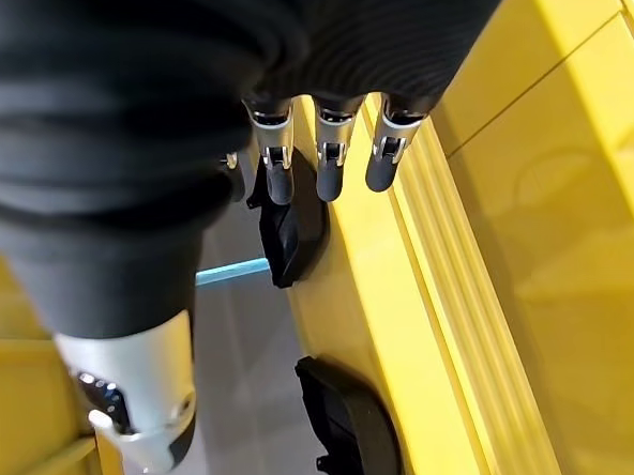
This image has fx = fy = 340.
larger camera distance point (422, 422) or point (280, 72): Point (422, 422).
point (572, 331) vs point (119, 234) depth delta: 35.3 centimeters.
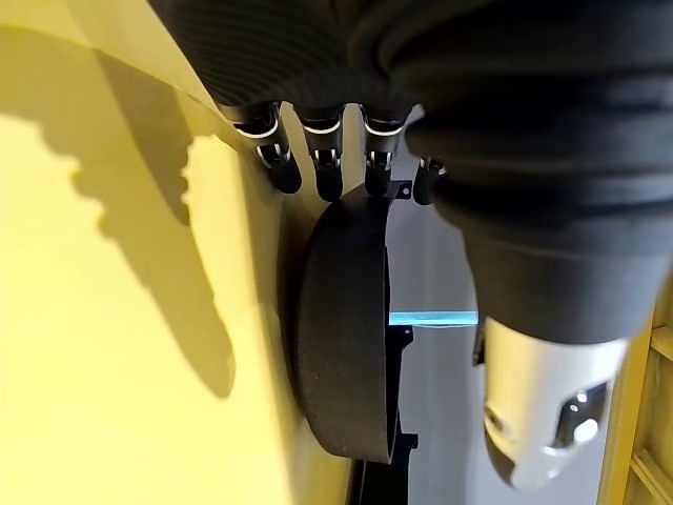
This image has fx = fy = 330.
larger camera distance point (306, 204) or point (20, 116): Point (306, 204).
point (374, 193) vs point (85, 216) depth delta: 12.8 centimeters.
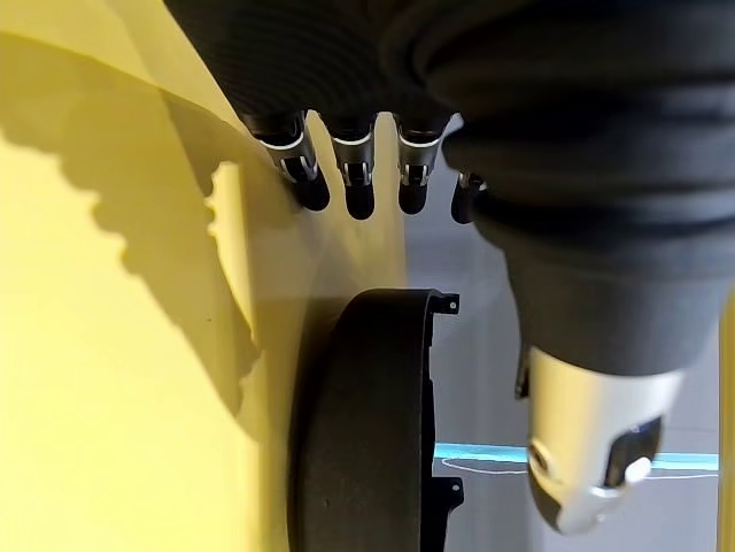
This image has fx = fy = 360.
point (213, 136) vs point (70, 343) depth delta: 4.1 centimeters.
